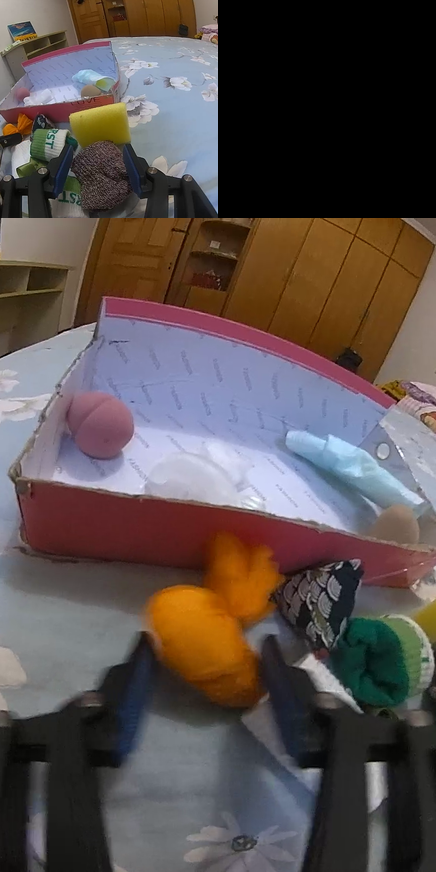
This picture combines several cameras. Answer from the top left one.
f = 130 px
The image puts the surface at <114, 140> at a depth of 149 millimeters.
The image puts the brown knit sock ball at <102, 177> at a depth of 103 millimeters.
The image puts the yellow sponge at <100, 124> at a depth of 138 millimeters.
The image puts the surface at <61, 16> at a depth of 2160 millimeters.
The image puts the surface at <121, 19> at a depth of 2368 millimeters.
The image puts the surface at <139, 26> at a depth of 2180 millimeters.
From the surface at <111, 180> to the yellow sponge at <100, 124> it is 61 millimeters.
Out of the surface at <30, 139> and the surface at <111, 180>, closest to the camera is the surface at <111, 180>.
